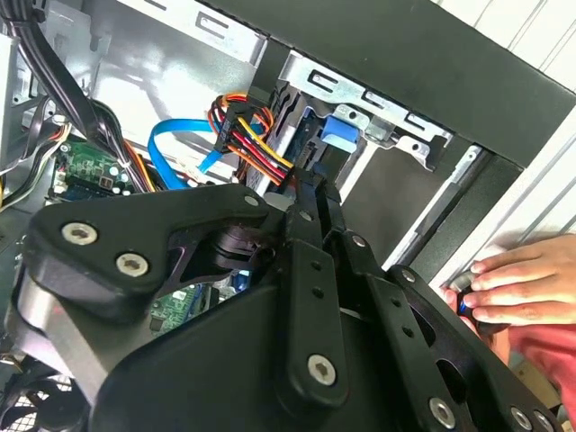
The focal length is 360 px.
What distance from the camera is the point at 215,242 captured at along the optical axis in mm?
107

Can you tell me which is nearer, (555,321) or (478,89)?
(478,89)

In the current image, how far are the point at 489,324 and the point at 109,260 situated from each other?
44.4 centimetres

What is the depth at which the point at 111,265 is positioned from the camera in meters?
0.067

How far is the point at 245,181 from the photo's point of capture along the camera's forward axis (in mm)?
259

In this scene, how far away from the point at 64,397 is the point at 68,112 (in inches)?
11.44

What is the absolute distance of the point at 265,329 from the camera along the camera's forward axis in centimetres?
7.5

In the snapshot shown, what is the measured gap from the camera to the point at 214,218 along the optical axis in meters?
0.095

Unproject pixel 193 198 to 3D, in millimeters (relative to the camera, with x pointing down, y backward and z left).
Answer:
(-4, -97, 25)

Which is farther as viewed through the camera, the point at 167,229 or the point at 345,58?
the point at 345,58

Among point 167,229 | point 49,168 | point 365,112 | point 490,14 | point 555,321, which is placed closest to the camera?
point 167,229

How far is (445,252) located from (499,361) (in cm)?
9.9

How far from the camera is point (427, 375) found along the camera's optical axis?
0.072m

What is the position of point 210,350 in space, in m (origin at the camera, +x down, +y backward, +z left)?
(0.025, -0.065, 0.014)

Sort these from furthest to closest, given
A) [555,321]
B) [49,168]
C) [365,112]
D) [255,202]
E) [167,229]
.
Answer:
[555,321], [49,168], [365,112], [255,202], [167,229]

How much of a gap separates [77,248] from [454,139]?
0.154m

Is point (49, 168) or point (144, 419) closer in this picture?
point (144, 419)

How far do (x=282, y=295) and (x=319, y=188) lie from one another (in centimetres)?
7.6

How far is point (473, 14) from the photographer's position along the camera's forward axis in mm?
293

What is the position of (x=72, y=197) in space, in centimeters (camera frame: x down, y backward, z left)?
(-1.4, -30.3, 18.3)

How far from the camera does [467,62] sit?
141 millimetres

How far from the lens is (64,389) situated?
357mm
